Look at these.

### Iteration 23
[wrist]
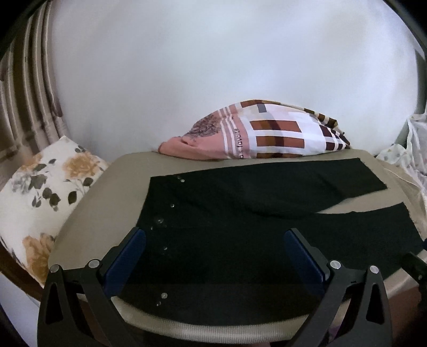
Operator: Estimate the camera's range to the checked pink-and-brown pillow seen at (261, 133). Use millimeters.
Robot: Somewhere near 485 mm.
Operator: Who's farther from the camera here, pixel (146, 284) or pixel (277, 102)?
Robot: Pixel (277, 102) sits farther back.
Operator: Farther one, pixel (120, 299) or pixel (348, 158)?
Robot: Probably pixel (348, 158).

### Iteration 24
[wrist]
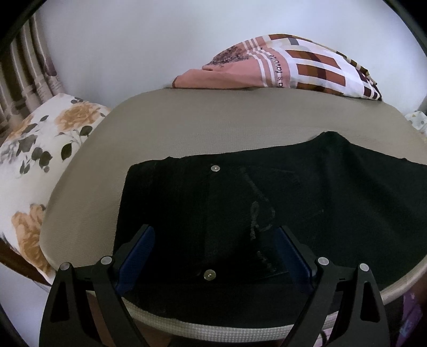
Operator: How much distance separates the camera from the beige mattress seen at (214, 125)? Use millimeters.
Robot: Maybe 296 mm.

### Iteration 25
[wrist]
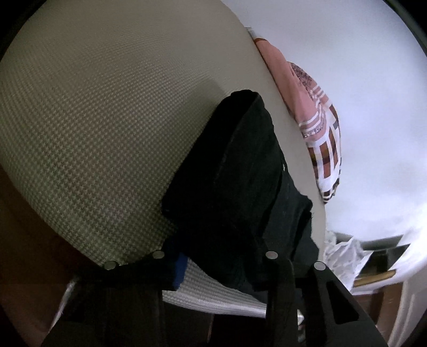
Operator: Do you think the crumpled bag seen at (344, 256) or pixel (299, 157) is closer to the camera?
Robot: Closer: pixel (299, 157)
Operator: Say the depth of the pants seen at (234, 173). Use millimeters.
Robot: The pants seen at (234, 173) sits about 119 mm away.
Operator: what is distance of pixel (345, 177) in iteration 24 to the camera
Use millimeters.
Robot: Somewhere near 171 mm.
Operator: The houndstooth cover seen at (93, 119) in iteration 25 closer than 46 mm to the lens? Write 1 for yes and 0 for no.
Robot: 0
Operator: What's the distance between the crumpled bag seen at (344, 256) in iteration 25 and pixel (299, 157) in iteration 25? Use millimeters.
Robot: That's roughly 1196 mm.
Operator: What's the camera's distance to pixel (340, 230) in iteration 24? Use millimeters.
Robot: Maybe 135 mm.
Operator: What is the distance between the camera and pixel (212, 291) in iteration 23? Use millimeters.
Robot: It's 218 mm away.
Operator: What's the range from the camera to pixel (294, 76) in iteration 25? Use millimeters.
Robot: 361 mm from the camera.
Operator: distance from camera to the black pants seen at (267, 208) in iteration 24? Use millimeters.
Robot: Looks like 157 mm.
